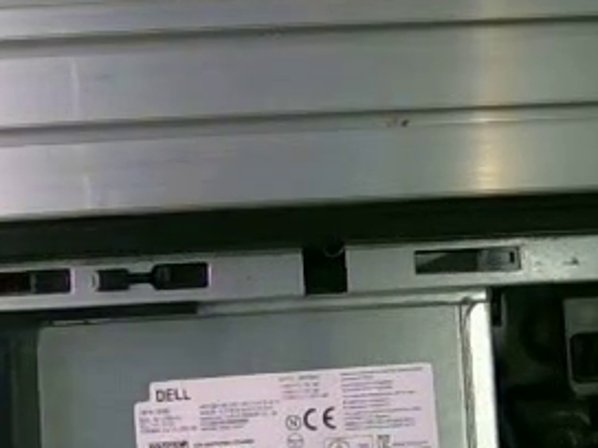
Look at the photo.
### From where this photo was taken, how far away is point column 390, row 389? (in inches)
Its depth is about 8.8 inches.

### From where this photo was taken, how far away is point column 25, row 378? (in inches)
Its depth is about 8.2 inches.

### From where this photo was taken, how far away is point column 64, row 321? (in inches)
Its depth is about 8.4 inches.

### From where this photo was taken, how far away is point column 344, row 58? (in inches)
Its depth is about 16.0 inches.

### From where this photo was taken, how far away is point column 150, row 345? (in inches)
Its depth is about 8.5 inches.

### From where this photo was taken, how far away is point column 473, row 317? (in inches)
Its depth is about 9.0 inches.

